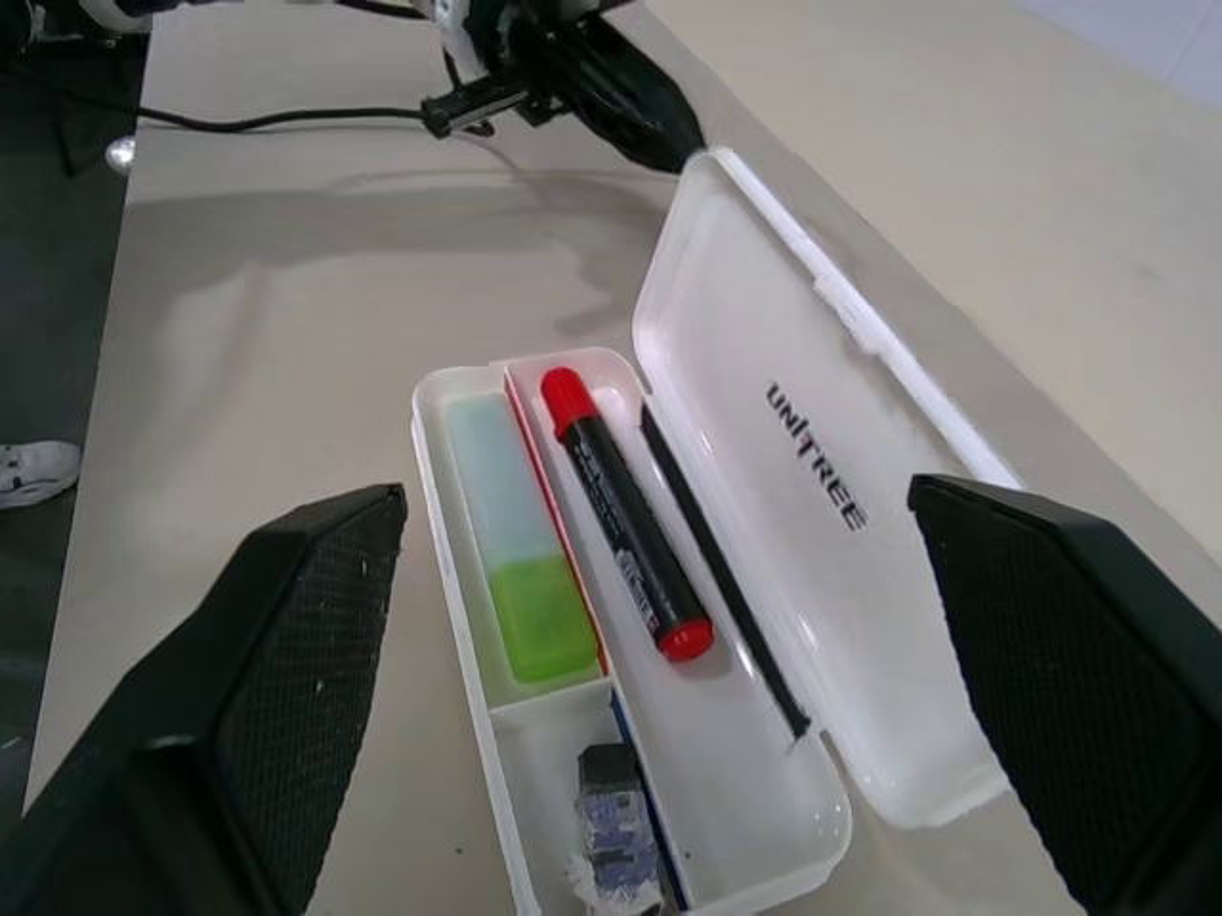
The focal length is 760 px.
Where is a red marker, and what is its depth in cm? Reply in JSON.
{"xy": [669, 605], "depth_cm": 23.1}
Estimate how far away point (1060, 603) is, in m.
0.071
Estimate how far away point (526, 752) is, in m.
0.204
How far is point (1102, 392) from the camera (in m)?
0.350
